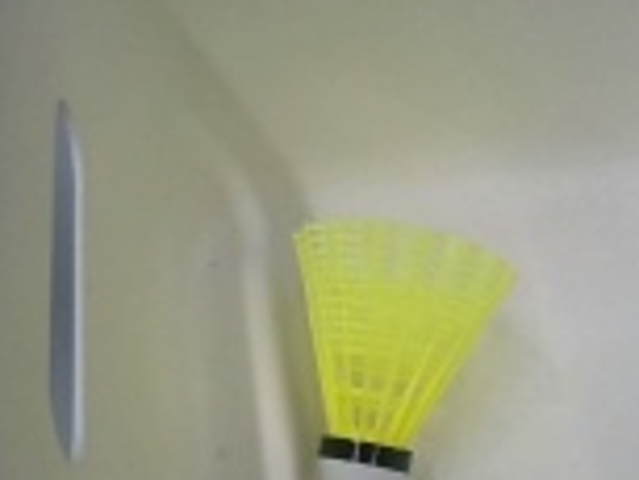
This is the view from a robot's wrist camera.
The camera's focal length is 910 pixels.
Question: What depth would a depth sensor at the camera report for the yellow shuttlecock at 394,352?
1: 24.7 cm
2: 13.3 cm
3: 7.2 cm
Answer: 1

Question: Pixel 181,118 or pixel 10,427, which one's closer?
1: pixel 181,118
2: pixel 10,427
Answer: 2

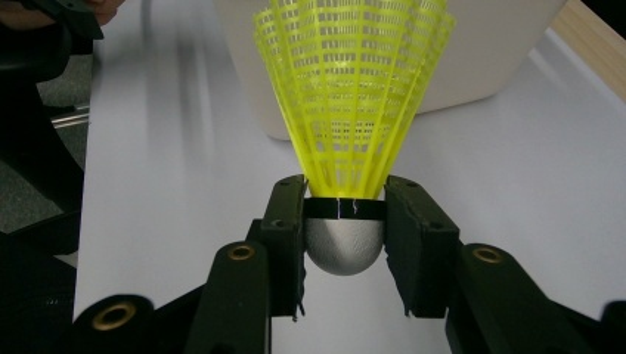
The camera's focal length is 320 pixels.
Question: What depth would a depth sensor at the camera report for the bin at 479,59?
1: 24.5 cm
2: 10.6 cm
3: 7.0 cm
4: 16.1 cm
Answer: 1

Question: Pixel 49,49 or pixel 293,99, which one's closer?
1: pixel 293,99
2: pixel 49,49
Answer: 1

